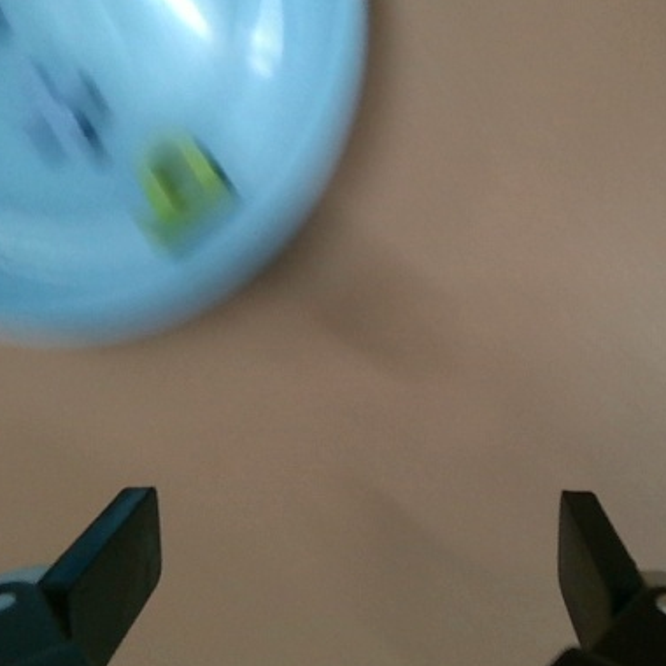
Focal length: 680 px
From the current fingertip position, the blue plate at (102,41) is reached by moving 3.4 in left, 5.2 in up and 2.6 in forward.
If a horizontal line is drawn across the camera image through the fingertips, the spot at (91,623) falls below it.
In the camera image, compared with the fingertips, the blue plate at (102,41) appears higher.
